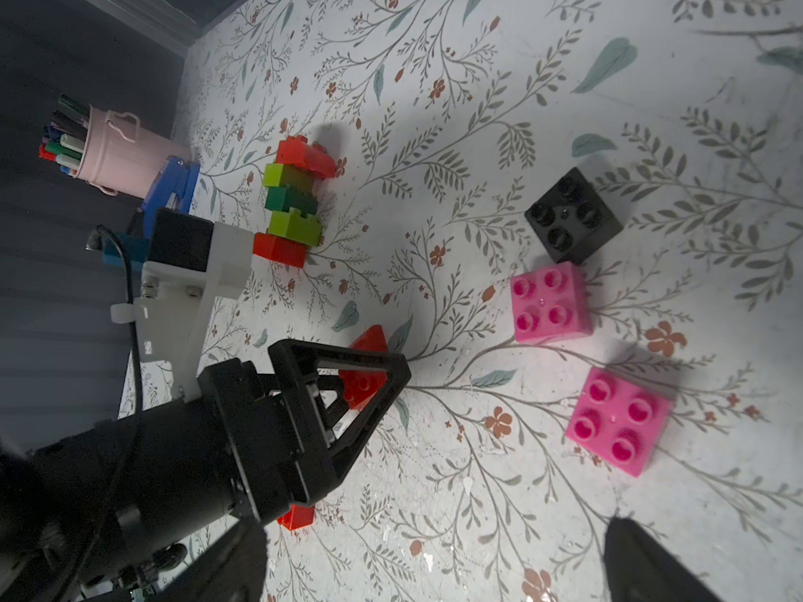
By how much should the gripper move forward to bring its tips level with the pink lego brick at (618,419)?

0.063 m.

Sideways move to line up with the pink lego brick at (618,419), please.

0.073 m to the right.

